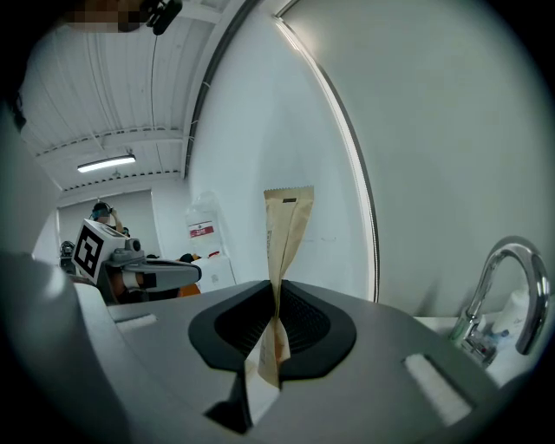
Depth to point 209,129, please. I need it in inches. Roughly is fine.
42 in.
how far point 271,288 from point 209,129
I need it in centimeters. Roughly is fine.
148 cm.
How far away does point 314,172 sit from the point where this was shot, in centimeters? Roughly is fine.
32 cm.
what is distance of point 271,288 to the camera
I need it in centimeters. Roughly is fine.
10 cm.
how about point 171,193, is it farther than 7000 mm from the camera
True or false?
False.
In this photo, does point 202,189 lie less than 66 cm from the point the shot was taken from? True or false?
False.
